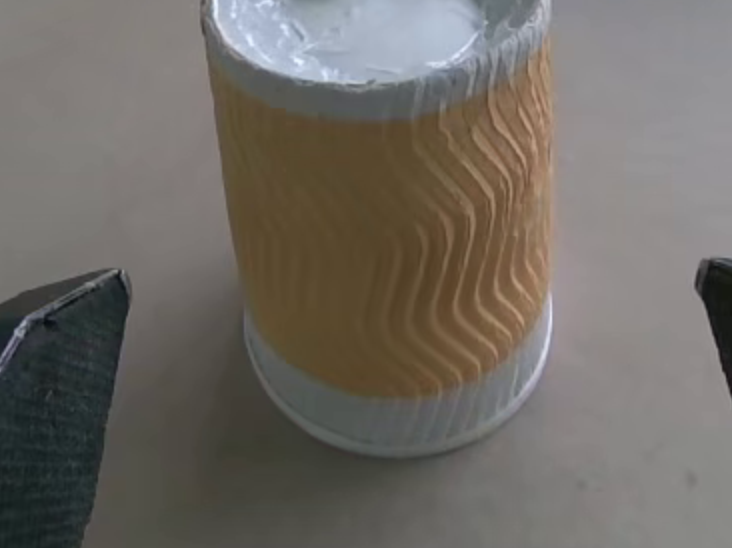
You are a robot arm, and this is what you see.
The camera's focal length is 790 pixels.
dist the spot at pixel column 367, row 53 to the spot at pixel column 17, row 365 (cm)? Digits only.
7.3
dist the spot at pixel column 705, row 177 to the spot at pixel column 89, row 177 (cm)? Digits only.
16.5
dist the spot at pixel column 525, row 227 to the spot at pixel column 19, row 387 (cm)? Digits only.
9.0
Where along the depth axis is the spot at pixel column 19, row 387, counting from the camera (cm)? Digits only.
7.1
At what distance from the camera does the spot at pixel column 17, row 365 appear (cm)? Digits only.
7.1
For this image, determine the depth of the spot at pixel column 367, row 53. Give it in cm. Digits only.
12.1
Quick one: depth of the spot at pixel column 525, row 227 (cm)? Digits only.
13.7
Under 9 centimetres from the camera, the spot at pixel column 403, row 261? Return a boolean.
False
